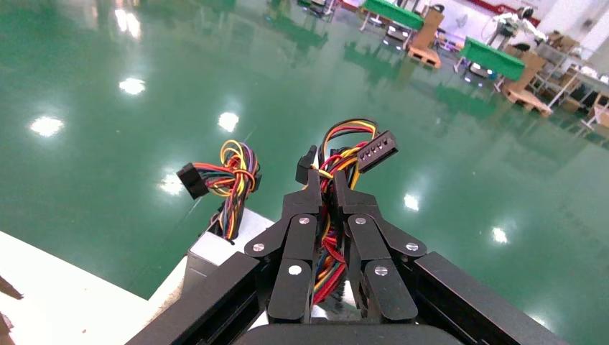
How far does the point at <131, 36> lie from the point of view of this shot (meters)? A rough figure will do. 2.52 meters
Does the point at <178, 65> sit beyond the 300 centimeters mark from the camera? no
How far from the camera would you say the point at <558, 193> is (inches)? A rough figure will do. 117 inches
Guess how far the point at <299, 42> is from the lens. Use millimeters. 3745 millimeters
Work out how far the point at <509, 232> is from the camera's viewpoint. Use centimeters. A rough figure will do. 227 centimeters
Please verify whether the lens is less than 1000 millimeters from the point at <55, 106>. no
